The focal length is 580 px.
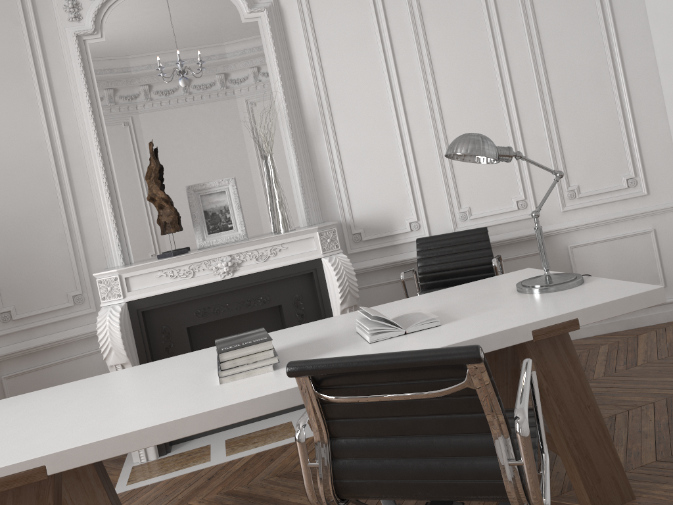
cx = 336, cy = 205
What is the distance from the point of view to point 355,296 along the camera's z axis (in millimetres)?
3650

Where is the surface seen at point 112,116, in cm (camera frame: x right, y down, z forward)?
(-147, -58, 381)

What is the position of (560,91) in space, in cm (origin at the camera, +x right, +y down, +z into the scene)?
(155, -79, 402)

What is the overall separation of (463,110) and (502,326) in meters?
2.36

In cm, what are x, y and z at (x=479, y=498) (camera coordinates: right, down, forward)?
(33, 68, 136)

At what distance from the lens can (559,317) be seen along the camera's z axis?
1.98m

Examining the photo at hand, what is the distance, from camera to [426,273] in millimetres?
3786

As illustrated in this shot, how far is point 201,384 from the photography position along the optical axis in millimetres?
2018

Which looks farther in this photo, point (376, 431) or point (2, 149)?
point (2, 149)

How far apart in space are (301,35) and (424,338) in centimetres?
272

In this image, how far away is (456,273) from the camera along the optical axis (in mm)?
3719

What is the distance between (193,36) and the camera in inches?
155

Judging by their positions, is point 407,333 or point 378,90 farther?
point 378,90

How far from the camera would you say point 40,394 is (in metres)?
2.37

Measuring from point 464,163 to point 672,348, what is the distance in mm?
1709

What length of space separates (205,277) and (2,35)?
199cm

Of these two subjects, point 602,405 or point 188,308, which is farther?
point 188,308

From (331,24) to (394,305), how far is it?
225 cm

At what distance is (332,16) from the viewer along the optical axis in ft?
13.4

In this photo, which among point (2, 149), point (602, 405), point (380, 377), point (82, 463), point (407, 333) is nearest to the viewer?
point (380, 377)

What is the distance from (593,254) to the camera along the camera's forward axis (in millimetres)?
4022

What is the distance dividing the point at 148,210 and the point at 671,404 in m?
3.17

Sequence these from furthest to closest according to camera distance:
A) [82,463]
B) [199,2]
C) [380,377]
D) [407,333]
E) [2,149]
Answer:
[199,2] → [2,149] → [407,333] → [82,463] → [380,377]
